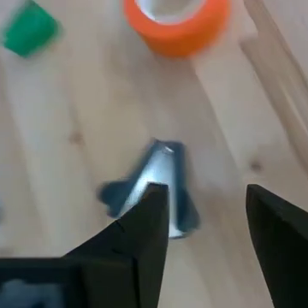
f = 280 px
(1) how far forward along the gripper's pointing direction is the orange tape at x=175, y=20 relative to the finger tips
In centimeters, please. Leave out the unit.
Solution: 7.6
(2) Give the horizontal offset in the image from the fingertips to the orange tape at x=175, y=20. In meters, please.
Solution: 0.017 to the left
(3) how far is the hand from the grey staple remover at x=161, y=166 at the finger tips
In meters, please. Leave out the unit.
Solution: 0.060
